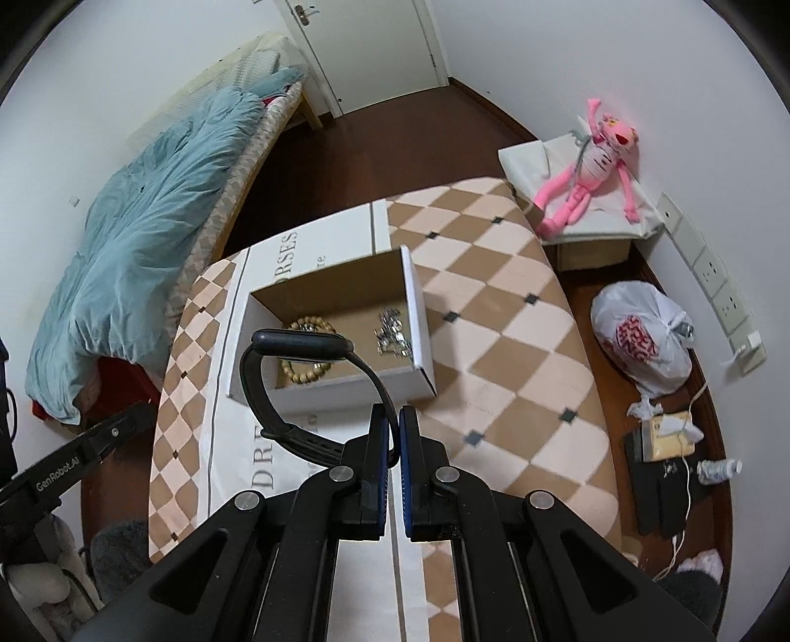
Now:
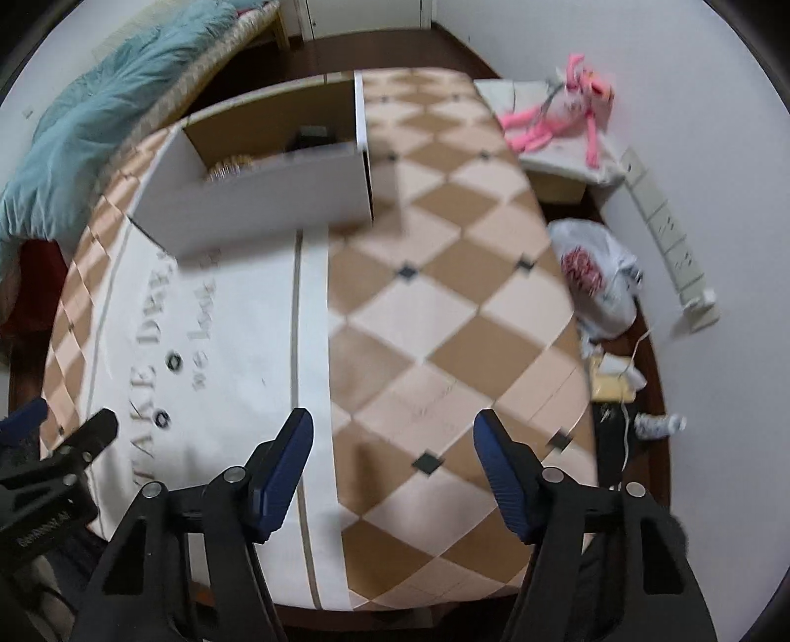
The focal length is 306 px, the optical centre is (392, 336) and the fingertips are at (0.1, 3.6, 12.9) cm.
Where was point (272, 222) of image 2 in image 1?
[355, 403]
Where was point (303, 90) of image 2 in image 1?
[357, 261]
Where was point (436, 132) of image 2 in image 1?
[485, 278]
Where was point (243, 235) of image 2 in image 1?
[333, 407]
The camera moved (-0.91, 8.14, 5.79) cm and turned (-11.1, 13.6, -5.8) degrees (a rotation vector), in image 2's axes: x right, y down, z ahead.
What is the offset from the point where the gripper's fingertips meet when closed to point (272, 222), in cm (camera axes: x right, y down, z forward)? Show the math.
Same point in image 1: (355, 403)
Lens distortion: too large to triangulate
Depth ≈ 19.5 cm
Right of the camera ≈ -8.5 cm
Down from the camera ≈ -8.1 cm
From the fingertips = (right, down, depth) - fingertips = (-8.5, -8.1, 19.5) - (0.1, 3.6, 12.9) = (-8.6, -11.7, 6.6) cm
Would the fingertips close on that exact spot? no
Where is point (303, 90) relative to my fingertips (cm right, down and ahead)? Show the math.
Same point in image 1: (357, 261)
Lens distortion: too large to triangulate
Depth ≈ 18.6 cm
Right of the camera ≈ -7.5 cm
Down from the camera ≈ -20.6 cm
From the fingertips = (right, down, depth) - fingertips = (-7.5, -20.6, 18.6) - (0.1, 3.6, 12.9) = (-7.6, -24.2, 5.7) cm
Would the fingertips close on that exact spot? no
